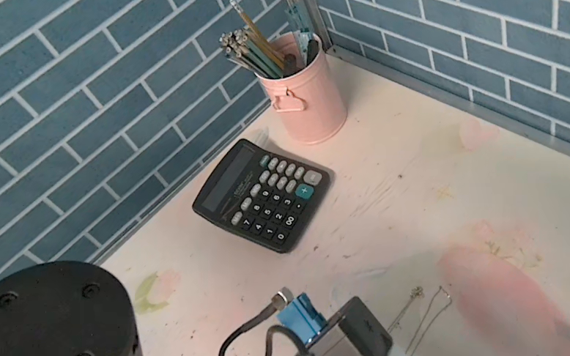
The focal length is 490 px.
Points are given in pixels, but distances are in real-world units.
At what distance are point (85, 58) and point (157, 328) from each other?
0.327 m

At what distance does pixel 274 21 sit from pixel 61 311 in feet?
2.257

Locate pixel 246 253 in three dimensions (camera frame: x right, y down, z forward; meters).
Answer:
(-0.042, 0.089, 0.634)

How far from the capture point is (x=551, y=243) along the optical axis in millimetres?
485

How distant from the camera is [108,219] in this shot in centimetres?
78.5

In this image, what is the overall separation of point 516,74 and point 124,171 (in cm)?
55.9

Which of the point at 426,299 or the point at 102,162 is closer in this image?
the point at 426,299

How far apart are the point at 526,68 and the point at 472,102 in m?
0.119

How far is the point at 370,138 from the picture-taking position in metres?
0.668

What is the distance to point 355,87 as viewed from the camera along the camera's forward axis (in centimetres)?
74.1

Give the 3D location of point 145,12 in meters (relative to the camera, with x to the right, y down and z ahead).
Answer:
(-0.178, -0.205, 0.687)

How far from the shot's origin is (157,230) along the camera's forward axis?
0.718 metres

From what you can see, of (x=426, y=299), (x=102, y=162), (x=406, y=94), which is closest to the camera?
(x=426, y=299)

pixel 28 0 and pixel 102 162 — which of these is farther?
pixel 102 162

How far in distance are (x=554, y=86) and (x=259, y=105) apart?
485 mm

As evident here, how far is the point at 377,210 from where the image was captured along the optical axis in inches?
23.39

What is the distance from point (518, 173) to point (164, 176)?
0.527 meters

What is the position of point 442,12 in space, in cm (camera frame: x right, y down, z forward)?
(19.9, -19.1, 58.7)

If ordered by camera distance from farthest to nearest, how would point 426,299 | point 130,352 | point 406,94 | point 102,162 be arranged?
point 102,162, point 406,94, point 426,299, point 130,352

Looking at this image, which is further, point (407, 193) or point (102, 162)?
point (102, 162)

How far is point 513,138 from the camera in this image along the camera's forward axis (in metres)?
0.577

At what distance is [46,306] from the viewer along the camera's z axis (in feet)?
0.627

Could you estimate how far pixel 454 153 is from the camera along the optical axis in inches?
23.62
